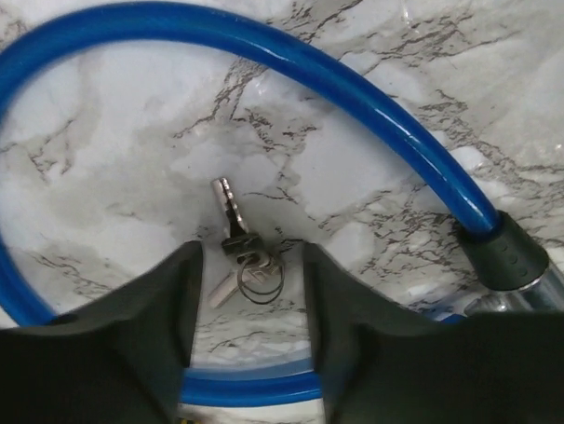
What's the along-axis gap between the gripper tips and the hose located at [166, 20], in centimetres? ~4cm
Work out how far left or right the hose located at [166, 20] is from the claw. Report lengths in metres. Left 0.03m
